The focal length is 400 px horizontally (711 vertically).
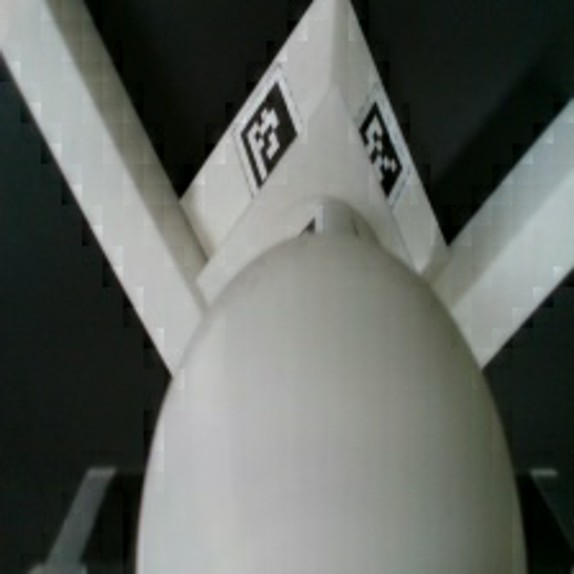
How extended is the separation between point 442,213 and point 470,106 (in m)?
0.03

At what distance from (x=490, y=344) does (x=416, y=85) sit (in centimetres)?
6.9

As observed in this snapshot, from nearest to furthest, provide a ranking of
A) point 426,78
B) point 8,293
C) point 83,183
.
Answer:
point 83,183
point 426,78
point 8,293

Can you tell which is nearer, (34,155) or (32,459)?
(34,155)

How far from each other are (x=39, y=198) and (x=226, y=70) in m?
0.09

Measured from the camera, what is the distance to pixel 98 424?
20.9cm

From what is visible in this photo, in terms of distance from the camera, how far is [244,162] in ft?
0.56

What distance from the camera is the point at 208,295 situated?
133 mm

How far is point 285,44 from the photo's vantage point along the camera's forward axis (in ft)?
0.55

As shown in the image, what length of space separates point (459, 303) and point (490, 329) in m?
0.01

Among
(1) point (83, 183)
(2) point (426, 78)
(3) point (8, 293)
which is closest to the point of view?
(1) point (83, 183)

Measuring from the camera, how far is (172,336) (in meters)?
0.17

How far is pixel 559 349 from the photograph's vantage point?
7.80 inches

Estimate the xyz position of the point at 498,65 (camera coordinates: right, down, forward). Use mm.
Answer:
(89, -53, 175)

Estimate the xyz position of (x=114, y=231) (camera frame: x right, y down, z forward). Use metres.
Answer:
(-0.069, -0.011, 0.157)

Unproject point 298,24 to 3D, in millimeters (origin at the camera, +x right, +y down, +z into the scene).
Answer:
(3, -59, 166)

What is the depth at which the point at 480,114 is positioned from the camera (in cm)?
17.9

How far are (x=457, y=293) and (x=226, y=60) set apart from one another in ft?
0.37

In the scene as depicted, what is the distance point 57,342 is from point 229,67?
0.378 ft

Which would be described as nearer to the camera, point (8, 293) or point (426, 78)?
point (426, 78)

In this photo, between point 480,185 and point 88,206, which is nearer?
point 88,206

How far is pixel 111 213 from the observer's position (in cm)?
15.6

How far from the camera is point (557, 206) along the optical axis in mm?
153
